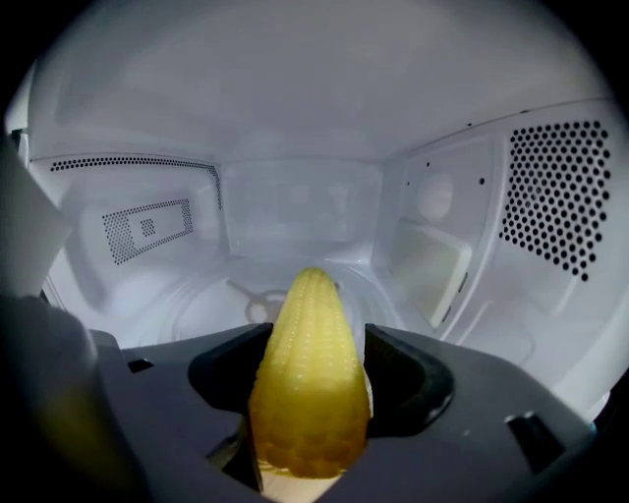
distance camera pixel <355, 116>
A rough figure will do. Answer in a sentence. From the look of it, pixel <355, 116> is 0.10 metres from the camera.
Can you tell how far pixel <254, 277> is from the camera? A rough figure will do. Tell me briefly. The depth of pixel <254, 277> is 0.23 metres.
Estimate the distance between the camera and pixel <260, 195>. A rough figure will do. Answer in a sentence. From the look of it, pixel <260, 195> is 0.25 metres from the camera.
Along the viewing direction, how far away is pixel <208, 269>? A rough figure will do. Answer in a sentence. From the viewpoint of this photo, pixel <208, 269> is 0.22 metres away.
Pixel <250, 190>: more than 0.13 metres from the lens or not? yes
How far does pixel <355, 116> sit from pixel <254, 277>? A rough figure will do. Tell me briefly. The distance of pixel <254, 277> from pixel <355, 116> is about 0.24 metres.
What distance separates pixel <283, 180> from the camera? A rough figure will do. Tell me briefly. The camera is separated from pixel <283, 180> by 0.23 metres.
